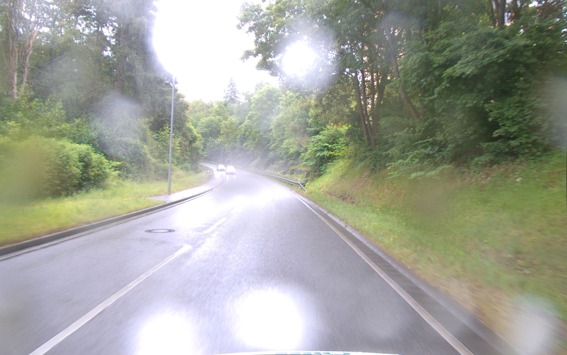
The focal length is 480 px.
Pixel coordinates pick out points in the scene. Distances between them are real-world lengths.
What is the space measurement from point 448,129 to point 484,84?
286cm

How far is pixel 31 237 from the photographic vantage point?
9776 mm

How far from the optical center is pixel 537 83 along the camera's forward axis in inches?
593

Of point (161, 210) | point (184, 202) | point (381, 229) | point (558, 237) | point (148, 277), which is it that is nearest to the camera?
point (148, 277)

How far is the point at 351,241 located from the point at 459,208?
194 inches

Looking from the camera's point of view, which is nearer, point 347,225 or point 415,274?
point 415,274

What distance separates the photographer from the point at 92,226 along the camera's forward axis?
12689 mm

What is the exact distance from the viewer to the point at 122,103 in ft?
146

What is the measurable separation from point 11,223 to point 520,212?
11805 millimetres

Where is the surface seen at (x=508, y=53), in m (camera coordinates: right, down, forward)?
(6.78, -3.54, 14.66)

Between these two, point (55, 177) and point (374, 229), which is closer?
point (374, 229)

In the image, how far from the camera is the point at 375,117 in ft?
98.0

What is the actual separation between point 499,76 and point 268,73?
63.4 feet

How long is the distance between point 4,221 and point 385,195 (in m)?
16.4

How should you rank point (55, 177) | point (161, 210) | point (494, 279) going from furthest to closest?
point (55, 177) → point (161, 210) → point (494, 279)

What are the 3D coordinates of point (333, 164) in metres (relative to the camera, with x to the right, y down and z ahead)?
(3.98, -0.83, 41.45)

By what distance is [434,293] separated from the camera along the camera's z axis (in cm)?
633

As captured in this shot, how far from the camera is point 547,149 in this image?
14456mm

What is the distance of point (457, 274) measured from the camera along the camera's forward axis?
680 cm

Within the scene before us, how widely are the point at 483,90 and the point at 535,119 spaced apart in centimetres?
222

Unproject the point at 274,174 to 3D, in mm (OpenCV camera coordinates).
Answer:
(-2123, -1, 71883)

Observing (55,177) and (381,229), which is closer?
(381,229)

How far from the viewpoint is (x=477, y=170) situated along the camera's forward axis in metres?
17.1
